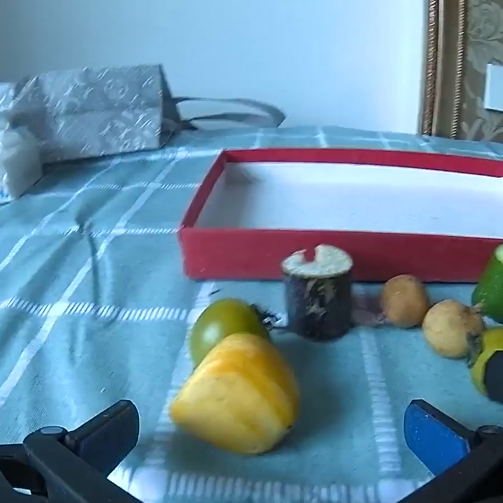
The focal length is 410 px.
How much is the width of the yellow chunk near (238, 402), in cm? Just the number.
4.0

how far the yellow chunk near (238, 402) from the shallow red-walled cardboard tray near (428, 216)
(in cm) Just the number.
25.5

